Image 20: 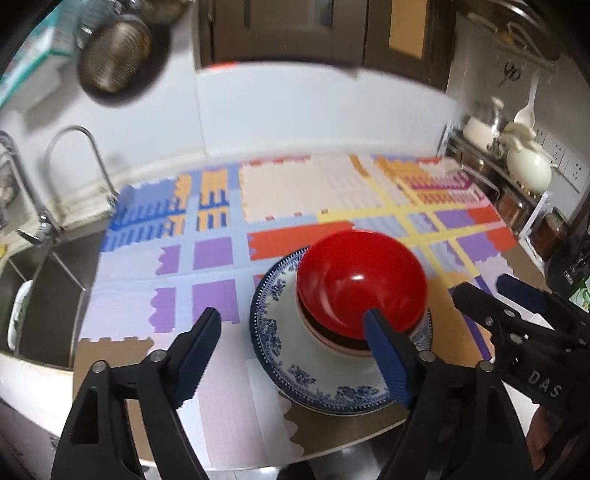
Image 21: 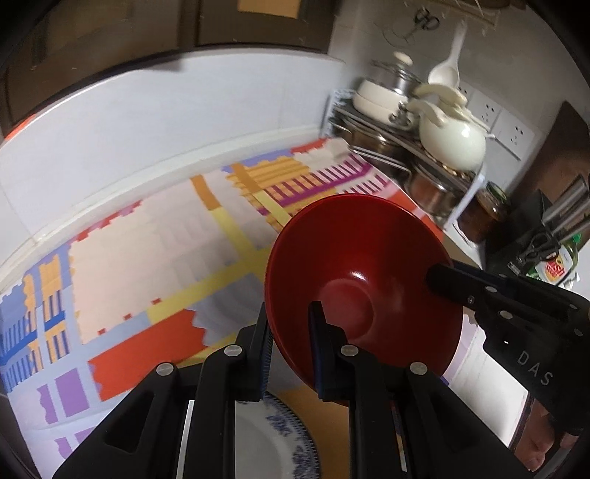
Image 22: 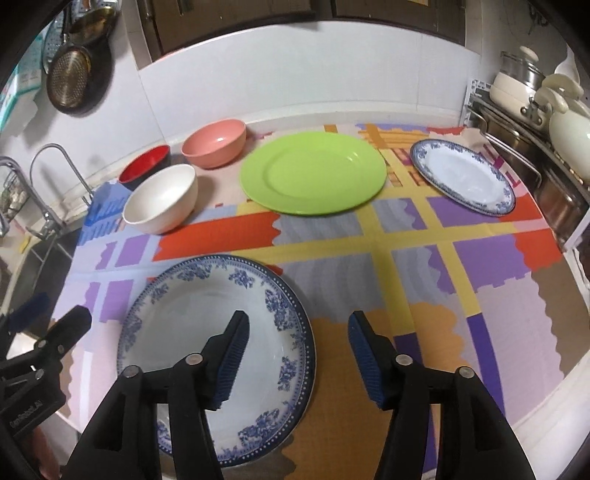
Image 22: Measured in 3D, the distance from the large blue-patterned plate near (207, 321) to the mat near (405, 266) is 20.7 centimeters.
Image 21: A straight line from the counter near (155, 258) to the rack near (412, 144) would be 51.9 centimeters long.
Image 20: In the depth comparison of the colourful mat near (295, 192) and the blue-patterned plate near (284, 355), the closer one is the blue-patterned plate.
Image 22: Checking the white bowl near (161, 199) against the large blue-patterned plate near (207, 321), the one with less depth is the large blue-patterned plate.
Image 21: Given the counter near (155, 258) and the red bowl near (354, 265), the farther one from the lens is the counter.
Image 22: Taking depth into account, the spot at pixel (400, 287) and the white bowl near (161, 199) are 35.8 centimeters apart.
